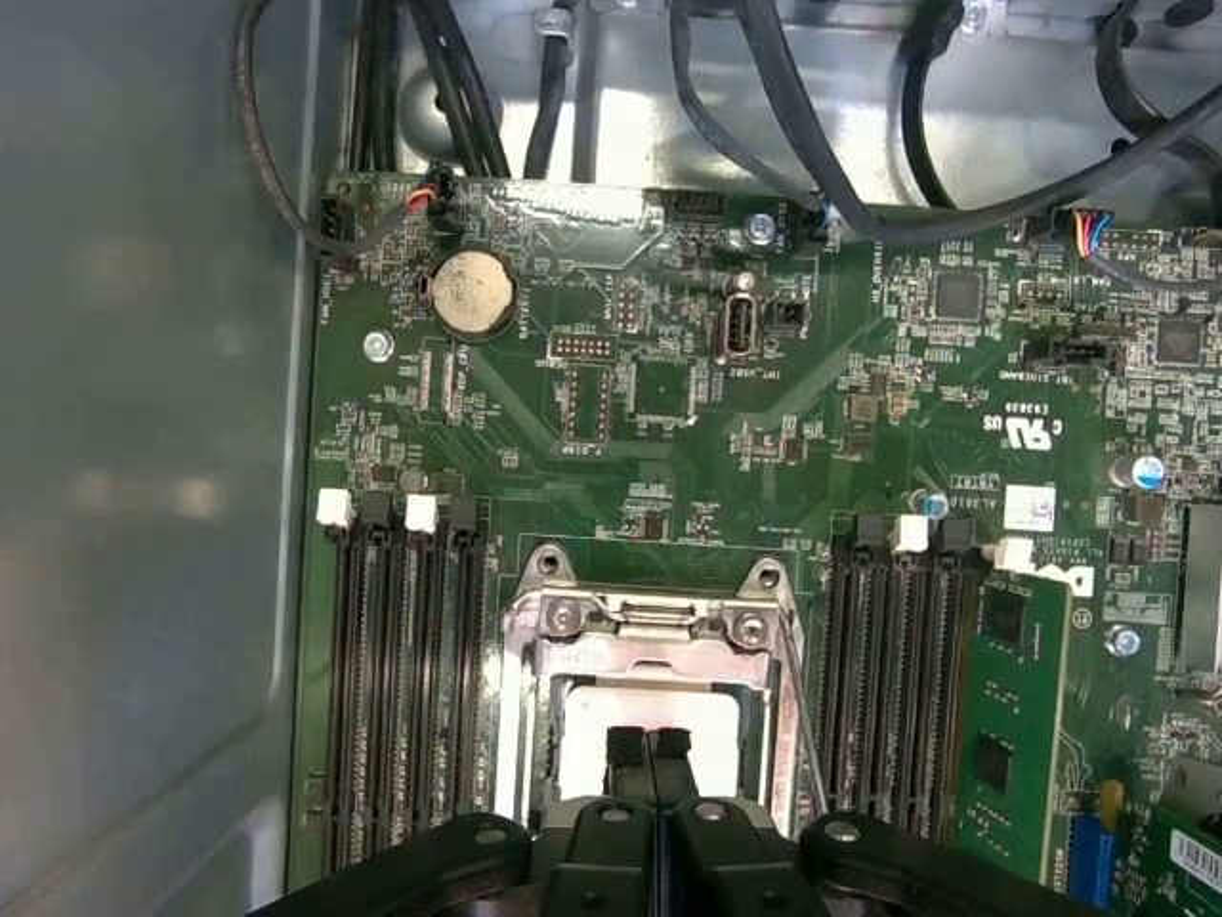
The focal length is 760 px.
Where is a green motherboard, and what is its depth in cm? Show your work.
Position in the image: (690, 383)
Endpoints: (307, 531), (1189, 558)
Size in pixels = sqrt((1189 - 307)^2 + (558 - 531)^2) = 882 px
Physical size ≈ 22.5 cm
Depth = focal length * physical size / size in pixels = 760 * 22.5 / 882 = 19.4 cm
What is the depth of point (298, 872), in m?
0.19
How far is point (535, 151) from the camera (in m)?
0.20
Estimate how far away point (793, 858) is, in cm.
9.9
